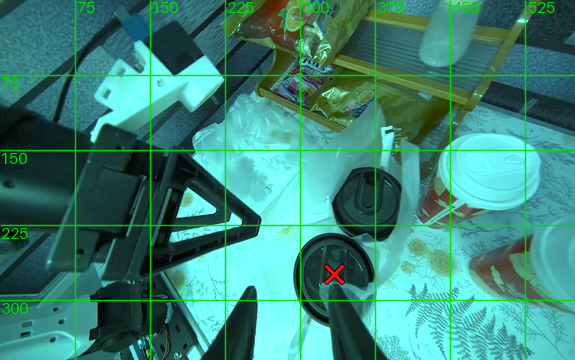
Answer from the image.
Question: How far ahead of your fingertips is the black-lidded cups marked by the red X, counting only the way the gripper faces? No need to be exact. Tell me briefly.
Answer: 3 in.

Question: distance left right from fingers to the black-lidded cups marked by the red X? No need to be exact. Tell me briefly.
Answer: That's 2 in to the right.

